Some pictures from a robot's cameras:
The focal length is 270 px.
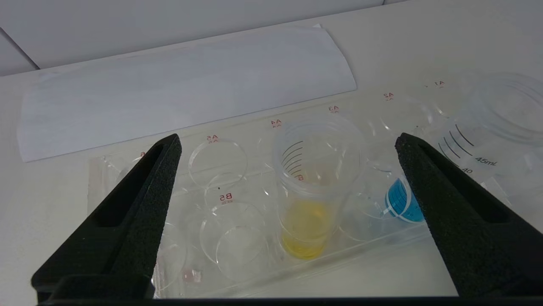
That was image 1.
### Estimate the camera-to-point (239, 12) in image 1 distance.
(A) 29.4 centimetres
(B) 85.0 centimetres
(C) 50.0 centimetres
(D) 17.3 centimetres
A

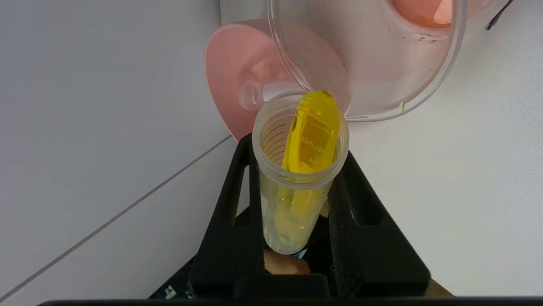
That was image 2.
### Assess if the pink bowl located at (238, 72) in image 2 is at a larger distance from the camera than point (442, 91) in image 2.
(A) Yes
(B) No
A

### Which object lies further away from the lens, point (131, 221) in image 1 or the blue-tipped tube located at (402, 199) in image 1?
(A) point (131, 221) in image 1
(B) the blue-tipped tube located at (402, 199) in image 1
B

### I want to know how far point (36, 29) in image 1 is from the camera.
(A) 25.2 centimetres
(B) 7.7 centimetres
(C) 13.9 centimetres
A

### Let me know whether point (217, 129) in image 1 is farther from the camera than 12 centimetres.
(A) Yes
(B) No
A

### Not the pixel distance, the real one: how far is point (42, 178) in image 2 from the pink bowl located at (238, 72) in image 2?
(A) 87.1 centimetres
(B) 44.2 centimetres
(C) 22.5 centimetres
C

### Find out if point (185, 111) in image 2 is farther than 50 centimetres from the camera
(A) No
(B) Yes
A

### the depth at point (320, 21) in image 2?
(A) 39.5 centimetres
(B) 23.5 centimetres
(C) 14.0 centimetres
B

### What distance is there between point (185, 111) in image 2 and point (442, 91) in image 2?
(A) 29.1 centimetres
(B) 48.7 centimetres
A

